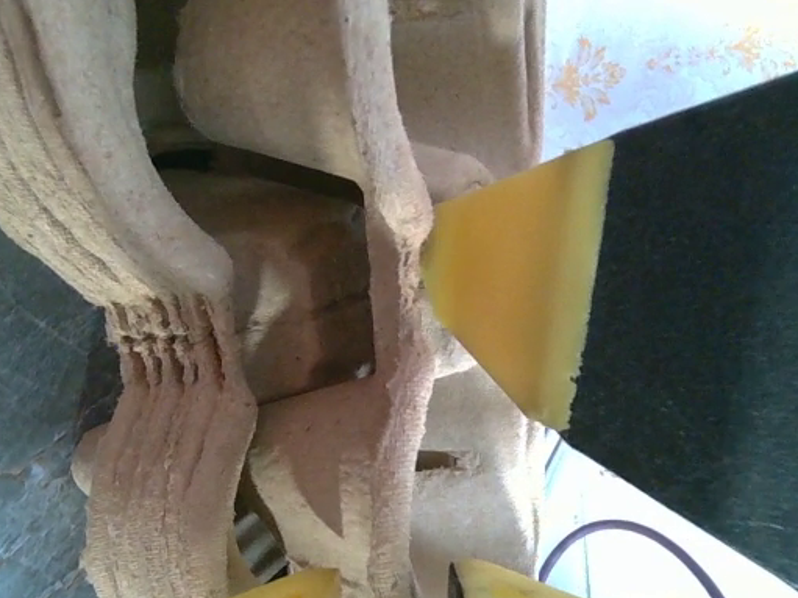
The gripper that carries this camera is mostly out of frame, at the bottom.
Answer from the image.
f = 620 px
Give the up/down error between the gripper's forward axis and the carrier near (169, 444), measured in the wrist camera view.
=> Up: 0.7 inches.
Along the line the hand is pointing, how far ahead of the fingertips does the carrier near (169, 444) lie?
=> 0.6 inches.
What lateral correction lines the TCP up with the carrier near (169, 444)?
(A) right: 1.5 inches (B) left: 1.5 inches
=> B
